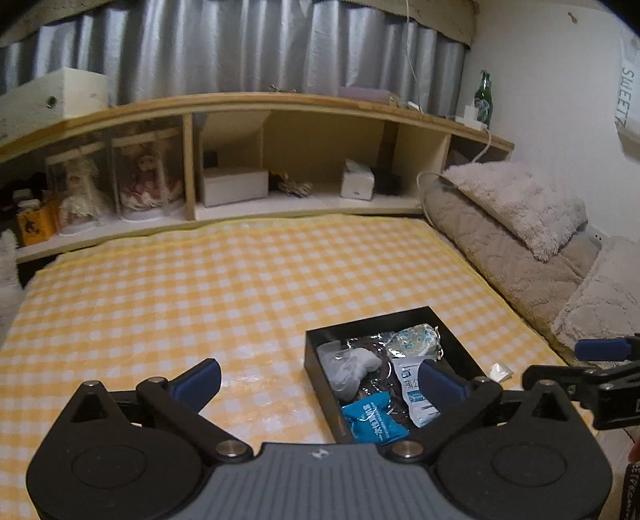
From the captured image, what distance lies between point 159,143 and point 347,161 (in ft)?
1.898

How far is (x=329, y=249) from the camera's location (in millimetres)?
645

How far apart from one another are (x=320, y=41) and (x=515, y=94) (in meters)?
0.728

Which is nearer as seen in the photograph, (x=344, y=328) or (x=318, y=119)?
(x=344, y=328)

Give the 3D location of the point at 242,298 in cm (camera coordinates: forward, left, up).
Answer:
(49.6, 13.1, -1.1)

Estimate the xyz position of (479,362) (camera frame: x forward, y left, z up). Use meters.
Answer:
(0.443, -0.269, -0.119)

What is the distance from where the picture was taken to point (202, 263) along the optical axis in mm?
555

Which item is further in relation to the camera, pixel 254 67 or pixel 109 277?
pixel 254 67

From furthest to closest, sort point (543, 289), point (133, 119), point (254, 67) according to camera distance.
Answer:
point (254, 67) > point (543, 289) > point (133, 119)

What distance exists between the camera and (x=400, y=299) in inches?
21.54

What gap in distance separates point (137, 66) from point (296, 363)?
36.10 inches

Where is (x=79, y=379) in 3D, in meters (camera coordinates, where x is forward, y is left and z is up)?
(0.305, 0.339, -0.123)

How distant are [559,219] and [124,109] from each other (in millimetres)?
1014

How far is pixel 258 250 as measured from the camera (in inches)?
23.98

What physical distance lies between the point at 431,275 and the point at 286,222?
360 mm

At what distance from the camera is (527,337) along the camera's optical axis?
1.656 feet

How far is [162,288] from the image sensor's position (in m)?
0.482

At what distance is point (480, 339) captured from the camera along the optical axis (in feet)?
1.599

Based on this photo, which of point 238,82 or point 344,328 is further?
point 238,82

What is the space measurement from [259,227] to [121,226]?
353 mm

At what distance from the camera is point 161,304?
453mm

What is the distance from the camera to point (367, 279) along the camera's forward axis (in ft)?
1.901

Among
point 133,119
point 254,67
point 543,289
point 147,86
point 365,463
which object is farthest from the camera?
point 254,67
